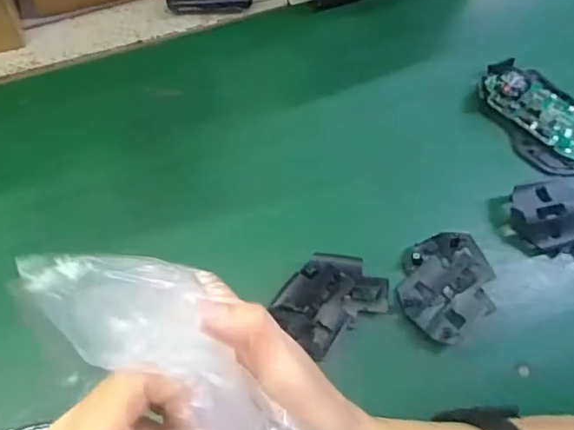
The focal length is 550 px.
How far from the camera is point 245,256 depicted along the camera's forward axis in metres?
0.437

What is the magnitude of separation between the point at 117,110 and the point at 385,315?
0.896ft

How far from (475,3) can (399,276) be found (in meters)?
0.328

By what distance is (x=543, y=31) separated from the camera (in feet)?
1.935

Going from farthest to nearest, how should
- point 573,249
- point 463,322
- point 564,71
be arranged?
point 564,71
point 573,249
point 463,322

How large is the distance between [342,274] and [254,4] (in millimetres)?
270

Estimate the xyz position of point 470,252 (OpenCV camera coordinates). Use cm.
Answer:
(13.2, 2.7, 45.1)

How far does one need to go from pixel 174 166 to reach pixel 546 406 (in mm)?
321

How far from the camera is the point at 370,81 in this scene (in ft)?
1.731

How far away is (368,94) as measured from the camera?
20.41 inches

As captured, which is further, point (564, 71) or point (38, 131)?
point (564, 71)

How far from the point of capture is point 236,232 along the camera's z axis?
0.445m

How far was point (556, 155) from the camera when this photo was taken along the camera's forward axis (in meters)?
0.508

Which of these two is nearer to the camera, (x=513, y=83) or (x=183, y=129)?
(x=183, y=129)

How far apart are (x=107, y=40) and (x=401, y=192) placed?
29.2 centimetres

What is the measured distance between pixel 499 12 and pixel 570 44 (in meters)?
0.072

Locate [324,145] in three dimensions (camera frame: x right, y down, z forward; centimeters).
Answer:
(2.8, -6.1, 48.8)

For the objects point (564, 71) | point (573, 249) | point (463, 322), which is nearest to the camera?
point (463, 322)

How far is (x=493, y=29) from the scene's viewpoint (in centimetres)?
59.4

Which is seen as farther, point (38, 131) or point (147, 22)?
point (147, 22)

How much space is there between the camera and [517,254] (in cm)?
48.3

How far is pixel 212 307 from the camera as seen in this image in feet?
0.785

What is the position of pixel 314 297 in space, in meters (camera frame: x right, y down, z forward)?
(0.016, 0.060, 0.422)
